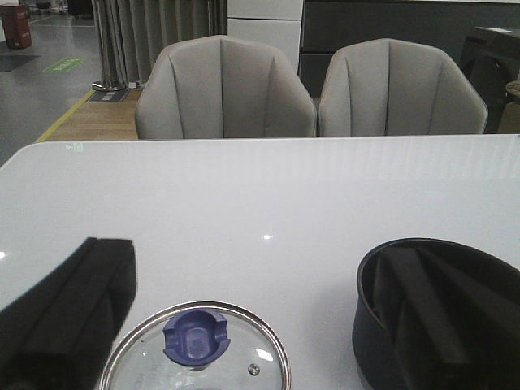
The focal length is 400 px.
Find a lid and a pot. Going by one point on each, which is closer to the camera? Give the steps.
Lid: pixel (244, 358), depth ≈ 39.4 cm
Pot: pixel (366, 332), depth ≈ 35.1 cm
Compare the depths: 35.1 < 39.4
Answer: pot
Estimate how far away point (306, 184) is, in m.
0.721
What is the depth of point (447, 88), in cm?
115.6
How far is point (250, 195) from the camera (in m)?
0.681
